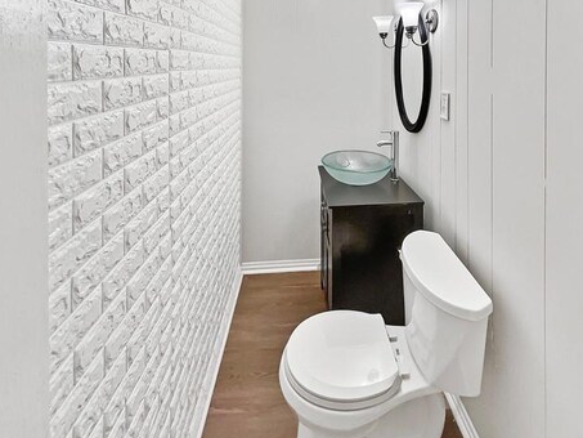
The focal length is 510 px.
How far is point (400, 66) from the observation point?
10.2 feet

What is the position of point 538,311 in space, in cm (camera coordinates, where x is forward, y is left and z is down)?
(137, -68, 25)

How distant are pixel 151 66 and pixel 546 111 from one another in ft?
3.48

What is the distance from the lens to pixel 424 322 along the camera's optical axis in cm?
171

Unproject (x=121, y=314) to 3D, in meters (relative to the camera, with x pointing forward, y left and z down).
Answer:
(1.23, 0.39, 0.22)

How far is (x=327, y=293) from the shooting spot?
9.87ft

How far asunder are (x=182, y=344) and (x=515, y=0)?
5.11ft

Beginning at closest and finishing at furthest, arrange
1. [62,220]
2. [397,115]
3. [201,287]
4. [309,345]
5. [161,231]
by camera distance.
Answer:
[62,220]
[161,231]
[309,345]
[201,287]
[397,115]

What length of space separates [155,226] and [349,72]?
8.64ft

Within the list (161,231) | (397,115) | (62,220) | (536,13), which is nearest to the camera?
(62,220)

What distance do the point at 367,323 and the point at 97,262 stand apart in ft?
3.93

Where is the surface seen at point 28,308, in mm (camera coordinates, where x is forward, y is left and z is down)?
(737, 360, 123)

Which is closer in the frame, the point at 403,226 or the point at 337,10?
the point at 403,226

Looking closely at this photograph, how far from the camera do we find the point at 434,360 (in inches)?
64.7

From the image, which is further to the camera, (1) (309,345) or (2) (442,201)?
(2) (442,201)

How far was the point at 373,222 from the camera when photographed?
101 inches

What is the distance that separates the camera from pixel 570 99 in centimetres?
115

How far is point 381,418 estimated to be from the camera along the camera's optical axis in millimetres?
1773

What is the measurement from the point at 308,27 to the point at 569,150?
2.82 metres

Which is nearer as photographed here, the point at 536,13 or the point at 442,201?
the point at 536,13

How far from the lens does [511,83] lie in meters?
1.49

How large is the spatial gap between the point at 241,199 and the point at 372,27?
1.57 meters

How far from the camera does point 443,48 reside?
7.29ft
